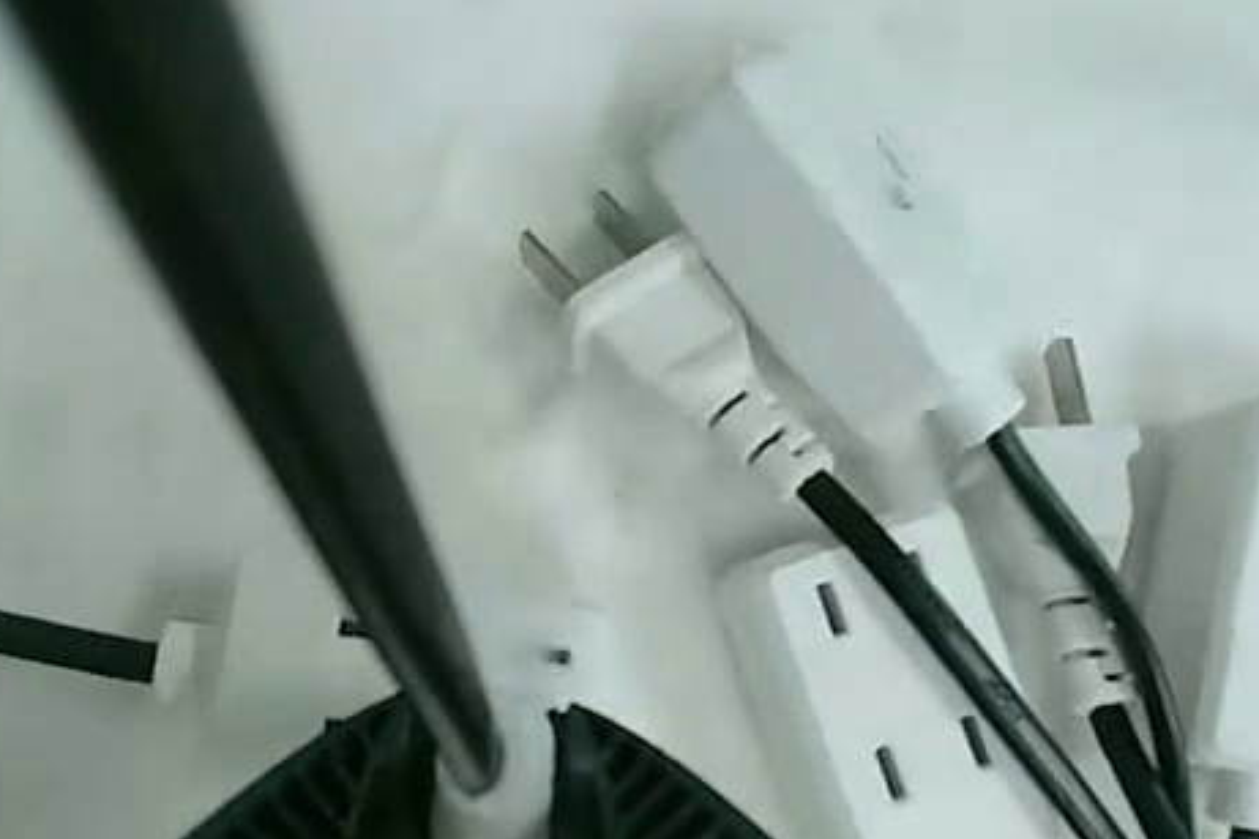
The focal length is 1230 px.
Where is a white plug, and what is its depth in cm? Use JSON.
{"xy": [888, 763], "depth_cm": 15.4}
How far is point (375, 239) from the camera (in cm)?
17.0
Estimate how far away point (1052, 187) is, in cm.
18.2
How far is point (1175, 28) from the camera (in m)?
0.19
